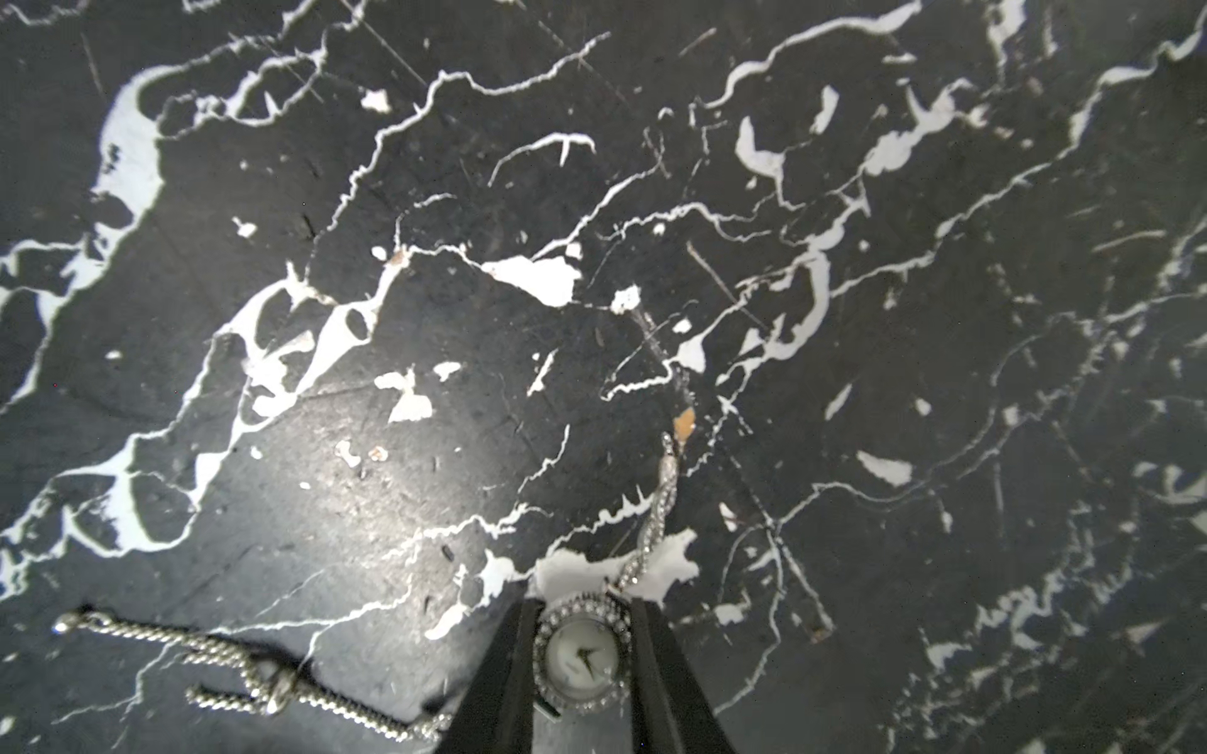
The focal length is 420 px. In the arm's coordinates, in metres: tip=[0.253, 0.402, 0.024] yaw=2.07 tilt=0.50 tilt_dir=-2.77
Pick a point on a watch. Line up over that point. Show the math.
Watch: pixel (581, 655)
Going straight down, the gripper lands at: (610, 625)
Offset right in the picture ≈ -0.006 m
Offset up in the picture ≈ -0.003 m
Picture right, in the arm's axes = (cos(yaw), sin(yaw)) = (cos(2.07), sin(2.07)) = (-0.479, 0.878)
Picture up, in the arm's axes = (-sin(yaw), cos(yaw)) = (-0.878, -0.479)
Move = offset right × picture right + offset up × picture up = -0.006 × (-0.479, 0.878) + (-0.003) × (-0.878, -0.479) = (0.006, -0.004) m
Target = tip + move = (0.253, 0.402) + (0.006, -0.004) = (0.259, 0.398) m
Length of the move = √(0.006² + (-0.004)²) = 0.007 m
Already lined up (within 0.02 m)? 0.007 < 0.02, so yes
